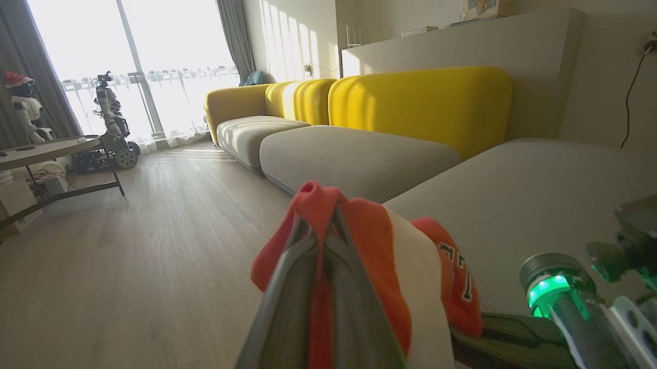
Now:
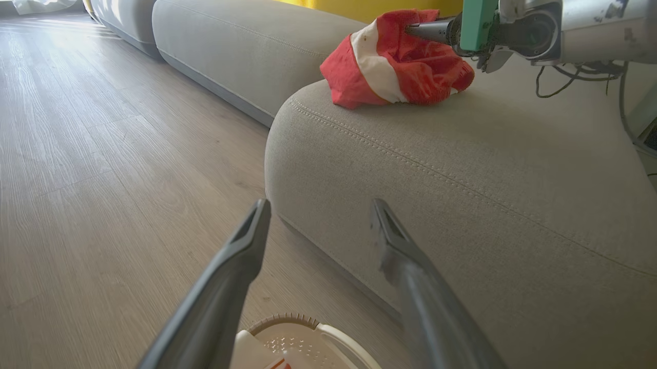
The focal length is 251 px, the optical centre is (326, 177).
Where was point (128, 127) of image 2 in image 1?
[244, 233]
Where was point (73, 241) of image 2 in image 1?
[213, 321]
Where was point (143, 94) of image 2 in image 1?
[253, 205]
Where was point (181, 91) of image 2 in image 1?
[278, 200]
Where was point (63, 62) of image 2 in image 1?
[200, 183]
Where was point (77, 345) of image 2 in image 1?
out of view
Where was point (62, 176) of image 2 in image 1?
[205, 272]
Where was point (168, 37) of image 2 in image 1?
[270, 163]
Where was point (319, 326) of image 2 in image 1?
out of view
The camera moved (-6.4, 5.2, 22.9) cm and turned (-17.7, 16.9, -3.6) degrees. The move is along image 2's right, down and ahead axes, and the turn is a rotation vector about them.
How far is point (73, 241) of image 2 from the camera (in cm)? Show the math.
Match in image 1: (213, 321)
Lens distortion: too large to triangulate
Estimated depth ≈ 52.8 cm
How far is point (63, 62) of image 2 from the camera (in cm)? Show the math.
Match in image 1: (200, 183)
Lens distortion: too large to triangulate
Estimated depth ≈ 130.8 cm
